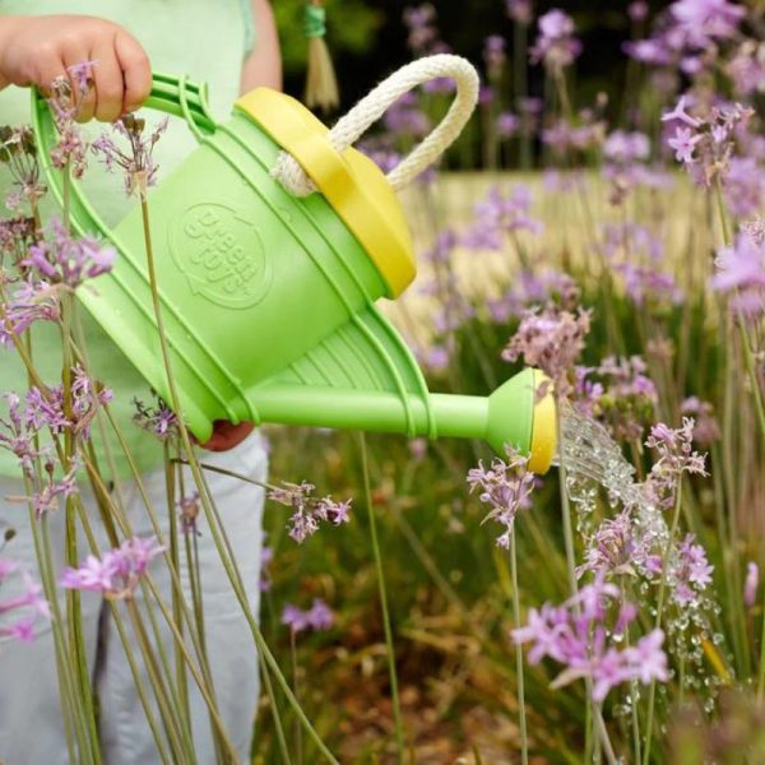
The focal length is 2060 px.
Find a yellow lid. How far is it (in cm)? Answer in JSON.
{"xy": [341, 182], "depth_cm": 82.9}
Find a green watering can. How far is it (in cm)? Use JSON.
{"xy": [290, 273], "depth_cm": 84.8}
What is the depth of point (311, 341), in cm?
86.2
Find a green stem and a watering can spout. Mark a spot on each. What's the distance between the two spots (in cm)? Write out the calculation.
Green stem: pixel (385, 608), depth ≈ 90.6 cm
Watering can spout: pixel (426, 415), depth ≈ 83.9 cm
Offset across the image ≈ 8.8 cm
Depth offset = 90.6 - 83.9 = 6.7 cm
Total distance = √(offset across the image² + depth offset²) = √(8.8² + 6.7²) = 11.1 cm
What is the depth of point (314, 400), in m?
0.85
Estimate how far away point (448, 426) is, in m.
0.84
